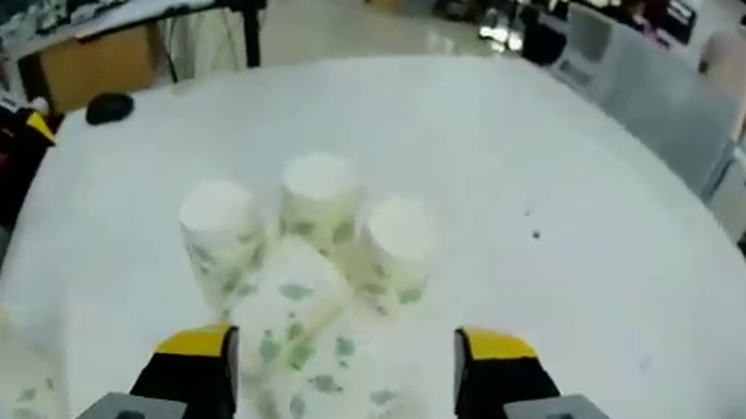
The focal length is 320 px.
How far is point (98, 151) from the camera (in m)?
0.364
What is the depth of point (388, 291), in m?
0.197
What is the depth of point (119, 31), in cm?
41.8
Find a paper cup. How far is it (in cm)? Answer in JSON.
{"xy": [321, 183], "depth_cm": 22.1}
